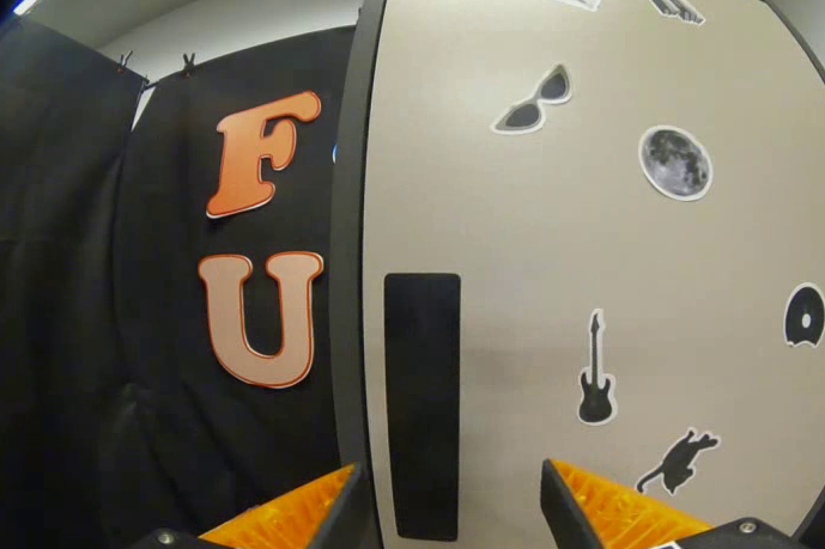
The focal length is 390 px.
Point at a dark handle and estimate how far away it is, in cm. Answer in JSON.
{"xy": [423, 406], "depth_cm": 20.0}
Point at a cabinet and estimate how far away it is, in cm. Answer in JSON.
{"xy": [626, 337], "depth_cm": 19.3}
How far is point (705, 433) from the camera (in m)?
0.19
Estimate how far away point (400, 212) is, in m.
0.20
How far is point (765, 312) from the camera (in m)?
0.19
